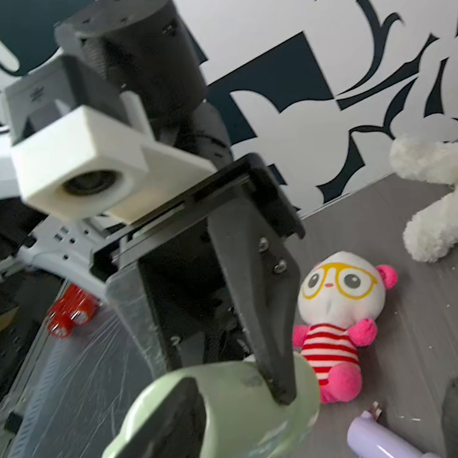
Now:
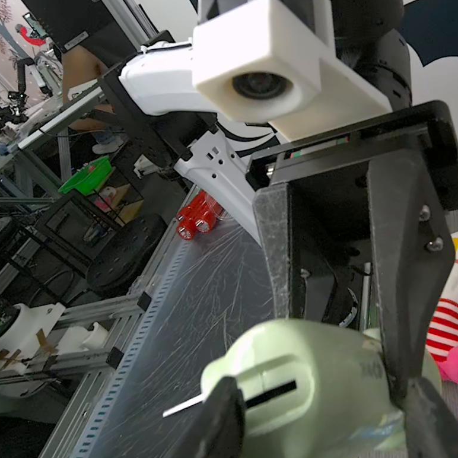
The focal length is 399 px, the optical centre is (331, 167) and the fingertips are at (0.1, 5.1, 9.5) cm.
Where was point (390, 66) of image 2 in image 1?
[207, 133]
